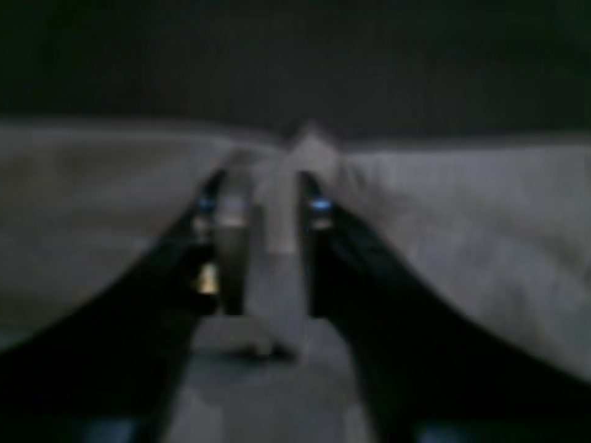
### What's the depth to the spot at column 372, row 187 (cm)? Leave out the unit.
17.5

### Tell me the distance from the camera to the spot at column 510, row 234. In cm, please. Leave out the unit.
17.7

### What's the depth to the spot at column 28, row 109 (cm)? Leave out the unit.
17.3

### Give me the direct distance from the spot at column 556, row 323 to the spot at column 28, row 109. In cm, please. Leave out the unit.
30.0

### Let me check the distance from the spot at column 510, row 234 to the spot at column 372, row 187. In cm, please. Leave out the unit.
7.2

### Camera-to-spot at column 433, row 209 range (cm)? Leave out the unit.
17.6

